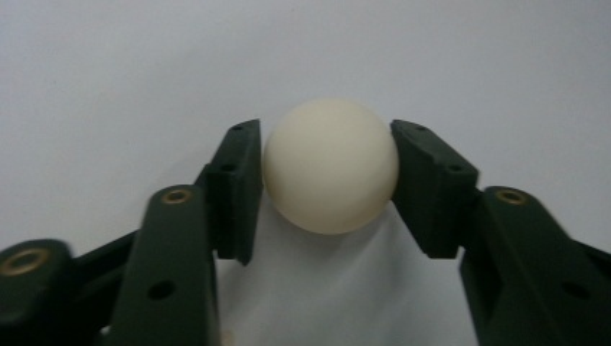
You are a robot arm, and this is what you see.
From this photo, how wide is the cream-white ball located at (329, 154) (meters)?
Somewhere near 0.039 m.
